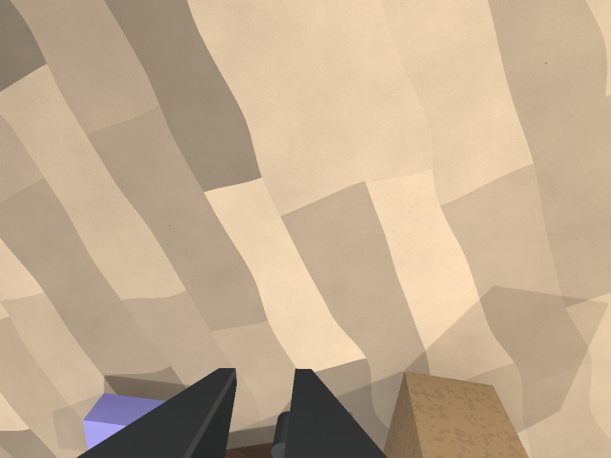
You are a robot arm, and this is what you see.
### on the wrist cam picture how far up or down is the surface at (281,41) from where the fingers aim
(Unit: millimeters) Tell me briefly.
Shift 83 mm up to line up.

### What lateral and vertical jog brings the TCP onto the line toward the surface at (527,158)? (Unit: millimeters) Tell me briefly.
115 mm to the right and 30 mm up.

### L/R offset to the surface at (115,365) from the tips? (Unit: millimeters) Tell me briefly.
Around 119 mm to the left.

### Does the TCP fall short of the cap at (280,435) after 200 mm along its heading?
No.

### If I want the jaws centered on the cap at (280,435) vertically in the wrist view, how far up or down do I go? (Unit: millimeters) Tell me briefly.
Should be 140 mm down.

